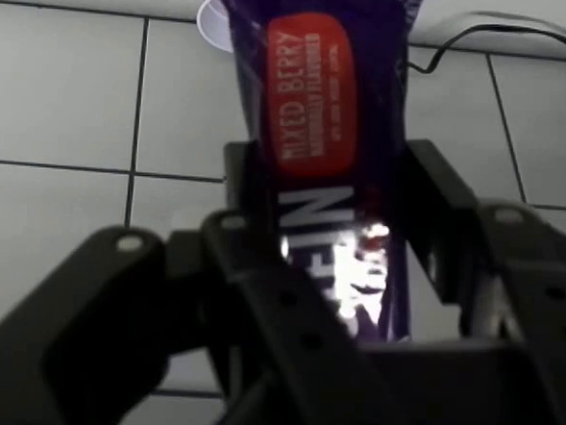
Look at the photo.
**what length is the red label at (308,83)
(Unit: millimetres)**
36 mm

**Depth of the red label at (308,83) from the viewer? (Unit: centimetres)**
14.8 cm

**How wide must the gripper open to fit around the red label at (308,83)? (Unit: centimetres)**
1.9 cm

